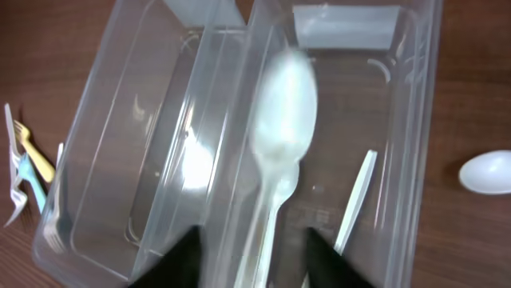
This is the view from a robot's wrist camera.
Question: If the arm slides the yellow handle seen at 43,166 to the left in the image, does that move it toward or away from the small white spoon seen at 485,172?
Answer: away from

Question: If the arm carries something sideways from the small white spoon seen at 485,172 to the yellow handle seen at 43,166, which direction does it move across the picture, left or right?
Answer: left

